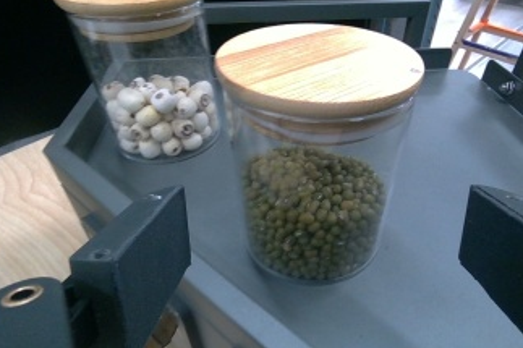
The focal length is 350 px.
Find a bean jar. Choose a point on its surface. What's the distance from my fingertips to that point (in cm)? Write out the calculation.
Where the fingertips would meet: pixel (323, 201), depth ~ 11.2 cm
Bean jar: pixel (318, 157), depth ~ 12.4 cm
Forward = object depth - fingertip depth = 12.4 - 11.2 = 1.2 cm
Right of the fingertips ~ -0.1 cm
Down from the fingertips ~ -1.5 cm
Distance = sqrt(forward**2 + right**2 + down**2) = sqrt(1.2**2 + (-0.1)**2 + (-1.5)**2) = 1.9 cm
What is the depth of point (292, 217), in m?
0.142
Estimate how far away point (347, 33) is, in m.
0.162
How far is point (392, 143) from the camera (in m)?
0.131
